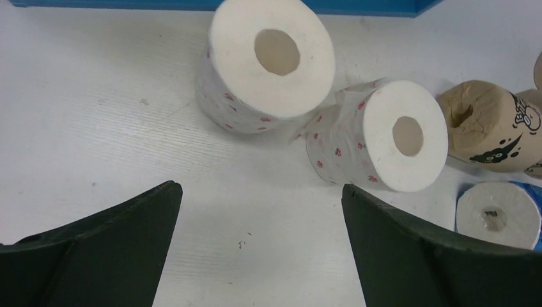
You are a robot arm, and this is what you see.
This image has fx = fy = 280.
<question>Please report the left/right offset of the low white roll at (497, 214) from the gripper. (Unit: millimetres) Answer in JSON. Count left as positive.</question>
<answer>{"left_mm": -324}</answer>
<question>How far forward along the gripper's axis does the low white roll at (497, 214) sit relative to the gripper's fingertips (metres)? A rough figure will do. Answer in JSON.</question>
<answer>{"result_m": 0.10}</answer>
